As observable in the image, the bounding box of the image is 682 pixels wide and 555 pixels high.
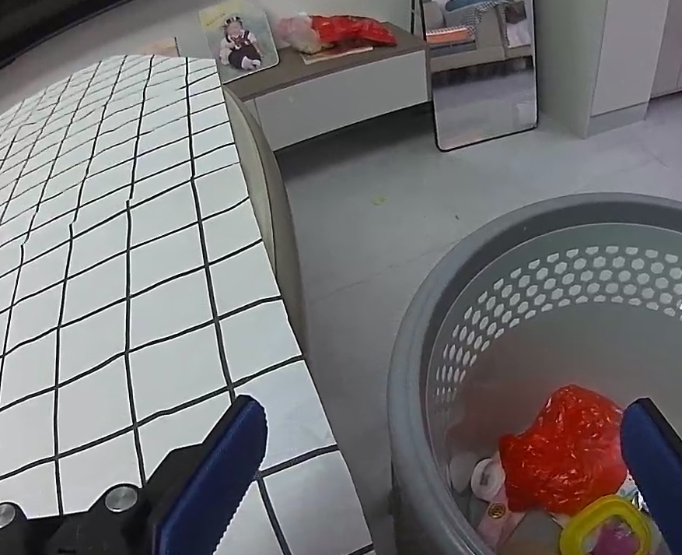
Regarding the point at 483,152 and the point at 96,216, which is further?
the point at 483,152

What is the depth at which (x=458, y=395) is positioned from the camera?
288 mm

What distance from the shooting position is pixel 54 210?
1.025 feet

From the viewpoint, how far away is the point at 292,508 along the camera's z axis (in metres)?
0.148

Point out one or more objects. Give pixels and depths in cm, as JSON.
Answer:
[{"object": "crumpled red plastic bag", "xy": [560, 450], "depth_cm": 32.8}, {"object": "white grid-pattern cloth", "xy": [56, 295], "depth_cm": 24.6}, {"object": "grey perforated basket", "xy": [599, 209], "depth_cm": 25.9}]

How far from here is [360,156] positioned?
1.586m

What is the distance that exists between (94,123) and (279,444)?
395 millimetres

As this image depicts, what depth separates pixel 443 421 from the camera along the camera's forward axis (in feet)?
0.842

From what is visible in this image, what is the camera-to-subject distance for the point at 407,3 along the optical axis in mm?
1401

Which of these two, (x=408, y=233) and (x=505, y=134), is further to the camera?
(x=505, y=134)

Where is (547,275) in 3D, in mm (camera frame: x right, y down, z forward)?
(135, -1, 291)

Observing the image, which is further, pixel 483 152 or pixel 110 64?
pixel 483 152

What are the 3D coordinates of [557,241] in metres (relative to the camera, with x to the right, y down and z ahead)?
(0.134, -0.022, 0.273)

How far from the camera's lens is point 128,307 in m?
0.227

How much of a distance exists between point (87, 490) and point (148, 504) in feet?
0.397

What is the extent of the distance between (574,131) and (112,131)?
62.82 inches

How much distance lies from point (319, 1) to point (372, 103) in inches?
15.15

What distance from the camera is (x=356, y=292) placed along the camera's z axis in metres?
1.181
